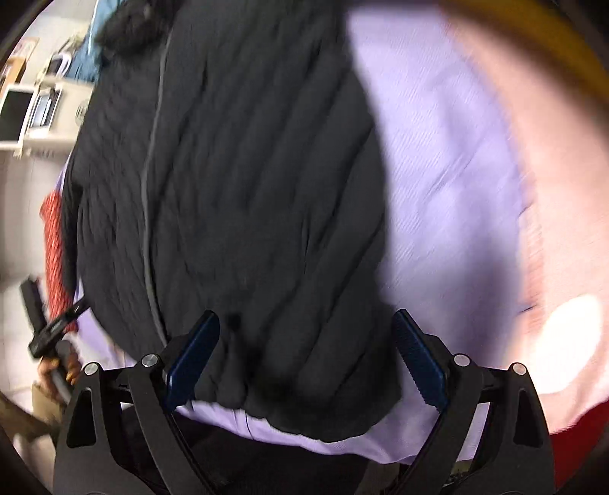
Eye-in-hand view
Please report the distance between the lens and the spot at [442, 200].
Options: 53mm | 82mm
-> 82mm
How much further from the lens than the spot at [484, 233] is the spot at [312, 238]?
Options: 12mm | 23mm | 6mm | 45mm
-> 45mm
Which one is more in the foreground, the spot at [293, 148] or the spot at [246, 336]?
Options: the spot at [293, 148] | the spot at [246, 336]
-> the spot at [293, 148]
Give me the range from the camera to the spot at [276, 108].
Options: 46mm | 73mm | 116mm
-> 116mm
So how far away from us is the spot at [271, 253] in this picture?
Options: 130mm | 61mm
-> 130mm
